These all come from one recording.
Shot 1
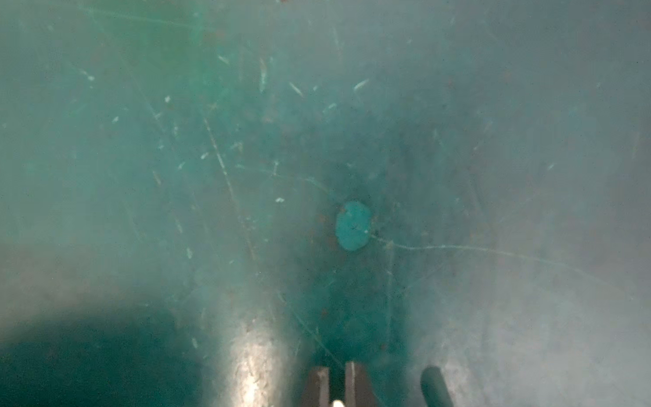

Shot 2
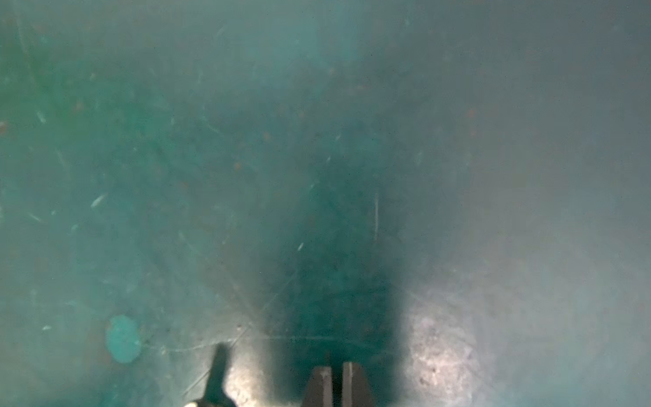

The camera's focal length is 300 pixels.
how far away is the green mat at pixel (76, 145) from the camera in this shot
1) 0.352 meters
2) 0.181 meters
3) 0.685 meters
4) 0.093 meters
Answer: 4
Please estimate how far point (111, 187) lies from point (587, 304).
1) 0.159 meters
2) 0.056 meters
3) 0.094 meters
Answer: 1
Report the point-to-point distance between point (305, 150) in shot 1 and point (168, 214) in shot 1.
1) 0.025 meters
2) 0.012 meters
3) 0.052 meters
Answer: 3
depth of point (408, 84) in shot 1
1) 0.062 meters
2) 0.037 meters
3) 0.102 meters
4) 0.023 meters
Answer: 3
